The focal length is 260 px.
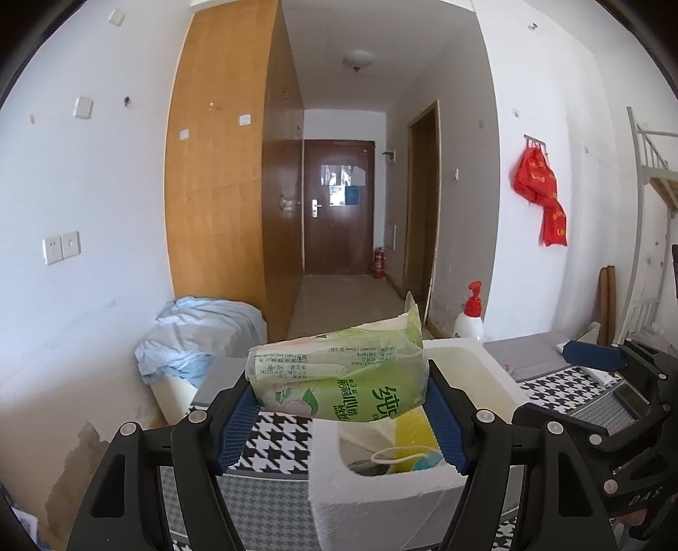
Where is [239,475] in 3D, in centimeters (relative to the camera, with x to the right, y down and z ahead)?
(-12.9, 22.9, 25.4)

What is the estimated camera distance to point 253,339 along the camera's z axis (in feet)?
4.140

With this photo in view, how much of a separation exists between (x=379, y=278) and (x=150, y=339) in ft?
10.526

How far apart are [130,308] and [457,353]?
1281 mm

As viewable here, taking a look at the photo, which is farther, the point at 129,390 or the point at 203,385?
the point at 129,390

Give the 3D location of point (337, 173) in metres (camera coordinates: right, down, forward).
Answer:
(-0.046, -1.761, 3.504)

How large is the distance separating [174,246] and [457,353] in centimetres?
149.8

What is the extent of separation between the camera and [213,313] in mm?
1233

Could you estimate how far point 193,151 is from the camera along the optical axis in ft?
3.557

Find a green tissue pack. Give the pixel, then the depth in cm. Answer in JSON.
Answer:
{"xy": [339, 381], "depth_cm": 9.6}

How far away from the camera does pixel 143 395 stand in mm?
932

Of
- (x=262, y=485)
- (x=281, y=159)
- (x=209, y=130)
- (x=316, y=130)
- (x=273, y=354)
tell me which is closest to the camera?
(x=273, y=354)

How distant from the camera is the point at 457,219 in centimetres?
170.0

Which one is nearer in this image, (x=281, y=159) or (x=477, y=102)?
(x=477, y=102)

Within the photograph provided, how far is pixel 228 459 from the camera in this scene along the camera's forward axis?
0.066m

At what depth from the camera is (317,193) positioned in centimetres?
357.7

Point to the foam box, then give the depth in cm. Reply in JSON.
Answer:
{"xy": [373, 505], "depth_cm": 10.6}

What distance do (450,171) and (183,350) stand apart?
2.045 m

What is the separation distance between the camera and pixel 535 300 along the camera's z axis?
140.1 cm
